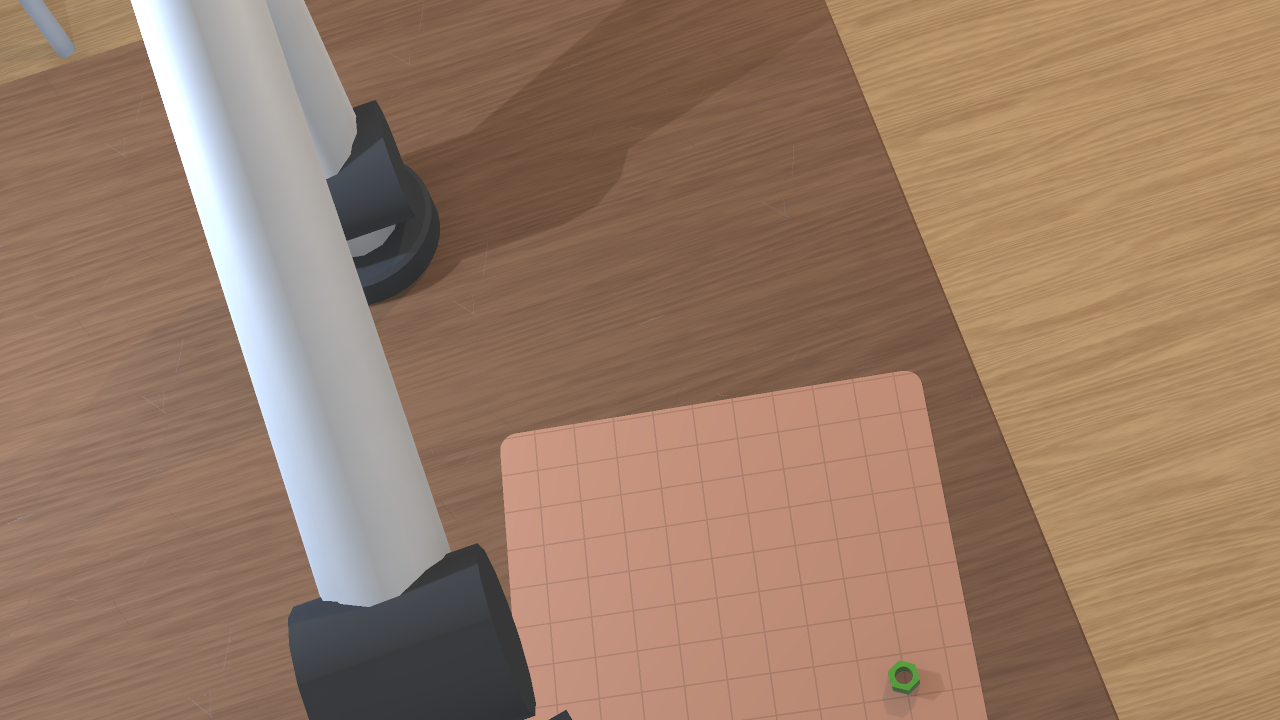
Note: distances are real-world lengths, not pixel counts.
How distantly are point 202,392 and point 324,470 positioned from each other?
522mm

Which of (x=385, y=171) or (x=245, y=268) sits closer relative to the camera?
(x=245, y=268)

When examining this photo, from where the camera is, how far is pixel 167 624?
136.4 centimetres

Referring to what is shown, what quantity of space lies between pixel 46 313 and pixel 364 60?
0.341m

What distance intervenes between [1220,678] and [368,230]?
1.138 metres

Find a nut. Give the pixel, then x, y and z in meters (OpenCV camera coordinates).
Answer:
(900,668), at (0.178, 0.211, 1.253)

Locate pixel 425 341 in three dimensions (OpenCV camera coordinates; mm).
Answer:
(-169, -15, 1440)

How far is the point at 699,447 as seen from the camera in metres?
1.361

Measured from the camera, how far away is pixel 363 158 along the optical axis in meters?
1.366

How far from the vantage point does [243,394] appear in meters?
1.444

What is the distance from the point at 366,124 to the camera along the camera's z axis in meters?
1.373

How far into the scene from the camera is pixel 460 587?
93.8 cm

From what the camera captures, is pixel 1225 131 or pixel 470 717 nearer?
pixel 470 717

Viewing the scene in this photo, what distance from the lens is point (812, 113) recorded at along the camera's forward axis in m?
1.481

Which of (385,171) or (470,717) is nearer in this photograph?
(470,717)

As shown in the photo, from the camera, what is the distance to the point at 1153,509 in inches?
83.32

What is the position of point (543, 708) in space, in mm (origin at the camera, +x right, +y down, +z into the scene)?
(-68, 245, 1288)

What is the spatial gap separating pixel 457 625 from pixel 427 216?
585mm
